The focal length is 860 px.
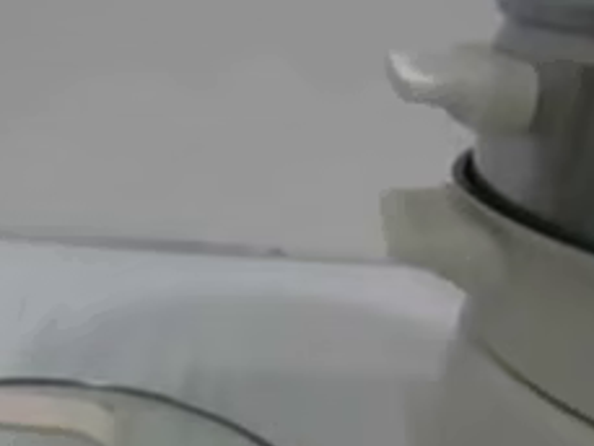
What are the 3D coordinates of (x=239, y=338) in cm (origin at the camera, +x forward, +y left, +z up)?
(55.0, 3.8, -7.4)

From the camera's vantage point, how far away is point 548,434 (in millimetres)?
311

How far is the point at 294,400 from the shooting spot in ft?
1.57

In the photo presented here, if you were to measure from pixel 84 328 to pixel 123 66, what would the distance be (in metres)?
0.23

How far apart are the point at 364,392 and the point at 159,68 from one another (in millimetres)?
309

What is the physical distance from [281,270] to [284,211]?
0.05 m

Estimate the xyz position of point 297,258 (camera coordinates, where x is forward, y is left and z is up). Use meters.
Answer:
(0.702, 0.003, -0.029)

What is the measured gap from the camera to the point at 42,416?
0.30 meters

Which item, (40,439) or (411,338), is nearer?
(40,439)

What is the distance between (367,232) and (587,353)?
0.41 m

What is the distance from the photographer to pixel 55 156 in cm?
67.9

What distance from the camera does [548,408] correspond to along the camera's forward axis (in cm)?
31.4

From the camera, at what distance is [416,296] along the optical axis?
0.65 m

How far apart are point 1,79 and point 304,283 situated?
287mm

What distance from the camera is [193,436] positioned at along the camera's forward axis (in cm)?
41.7

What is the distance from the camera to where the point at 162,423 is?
42.7cm

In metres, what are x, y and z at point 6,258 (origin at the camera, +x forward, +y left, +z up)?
(0.643, 0.227, -0.026)

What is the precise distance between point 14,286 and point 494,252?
0.38 metres

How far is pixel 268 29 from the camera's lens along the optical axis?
2.174 ft
